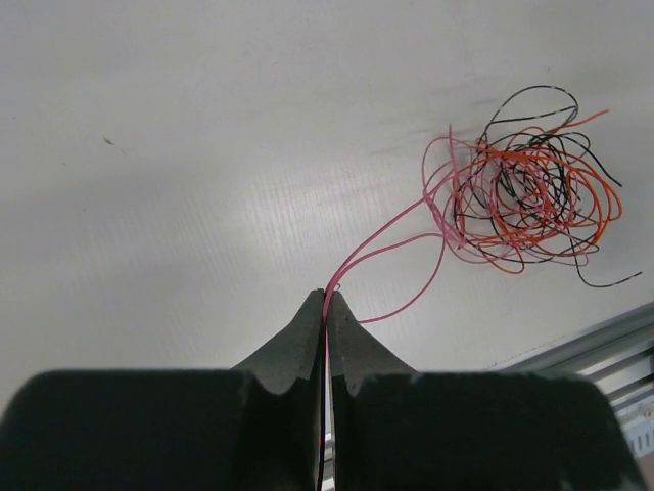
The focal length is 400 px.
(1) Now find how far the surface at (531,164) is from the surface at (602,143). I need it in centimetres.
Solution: about 10 centimetres
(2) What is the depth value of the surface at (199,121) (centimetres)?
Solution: about 29 centimetres
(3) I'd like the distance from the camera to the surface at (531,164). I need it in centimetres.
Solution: about 34 centimetres
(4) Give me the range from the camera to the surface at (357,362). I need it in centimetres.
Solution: about 8 centimetres
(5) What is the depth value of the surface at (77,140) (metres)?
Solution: about 0.28 metres
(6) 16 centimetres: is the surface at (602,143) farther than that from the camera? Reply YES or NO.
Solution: YES
